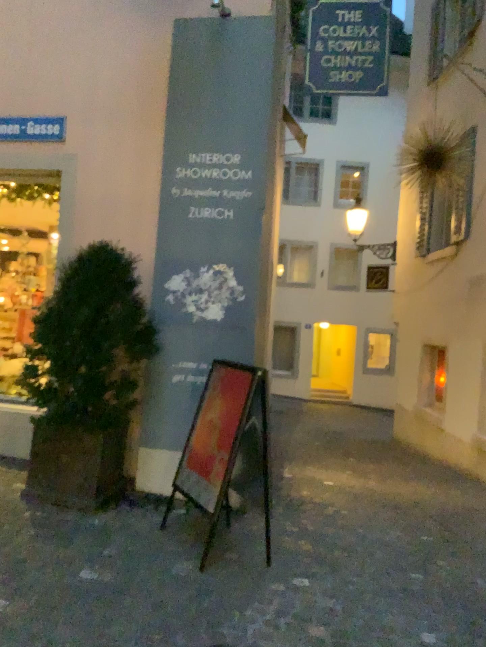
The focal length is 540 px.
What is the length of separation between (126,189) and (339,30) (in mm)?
2220

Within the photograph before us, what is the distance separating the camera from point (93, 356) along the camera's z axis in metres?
3.52

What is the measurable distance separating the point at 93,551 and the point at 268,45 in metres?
3.77

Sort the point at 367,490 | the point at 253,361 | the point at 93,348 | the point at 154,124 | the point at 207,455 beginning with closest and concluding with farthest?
the point at 207,455
the point at 93,348
the point at 253,361
the point at 154,124
the point at 367,490

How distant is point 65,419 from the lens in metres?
3.46

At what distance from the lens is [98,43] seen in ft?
14.6

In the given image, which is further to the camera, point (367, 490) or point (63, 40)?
point (367, 490)

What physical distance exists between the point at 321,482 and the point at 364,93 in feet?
11.5

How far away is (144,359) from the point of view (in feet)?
12.9

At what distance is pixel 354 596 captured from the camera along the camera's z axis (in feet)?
9.04

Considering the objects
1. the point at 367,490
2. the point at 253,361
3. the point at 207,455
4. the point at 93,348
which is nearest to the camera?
the point at 207,455

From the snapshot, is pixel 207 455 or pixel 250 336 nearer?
pixel 207 455

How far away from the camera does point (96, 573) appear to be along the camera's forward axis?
2.72m

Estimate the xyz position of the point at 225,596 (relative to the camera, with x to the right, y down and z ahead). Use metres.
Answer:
(-0.08, 1.33, 2.57)

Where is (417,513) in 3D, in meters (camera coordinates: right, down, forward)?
(1.47, 1.65, 4.54)

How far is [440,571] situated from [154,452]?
83.4 inches

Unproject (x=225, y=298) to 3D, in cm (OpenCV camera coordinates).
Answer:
(-13, -14, 417)

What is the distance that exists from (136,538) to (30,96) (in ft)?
11.8

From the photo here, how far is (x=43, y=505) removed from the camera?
3518mm

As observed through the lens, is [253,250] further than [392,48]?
No

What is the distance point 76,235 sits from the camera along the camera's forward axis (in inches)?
173

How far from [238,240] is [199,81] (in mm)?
1312

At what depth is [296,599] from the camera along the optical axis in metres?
2.61
